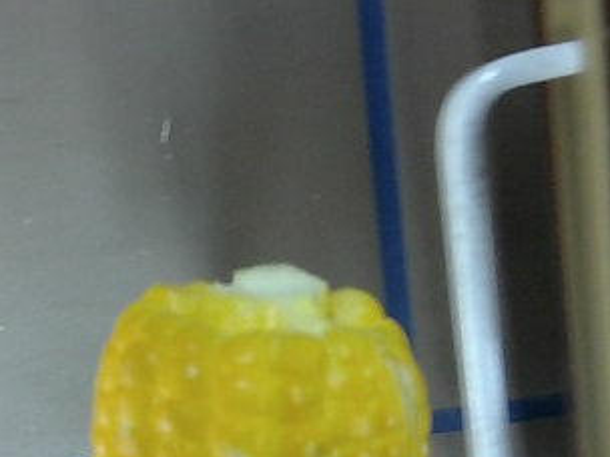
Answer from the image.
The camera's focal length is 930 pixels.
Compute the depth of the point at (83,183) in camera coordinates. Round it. 0.37 m
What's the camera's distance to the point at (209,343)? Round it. 0.12 m
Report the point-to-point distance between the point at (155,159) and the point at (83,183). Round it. 0.03 m
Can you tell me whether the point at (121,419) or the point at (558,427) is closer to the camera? the point at (121,419)
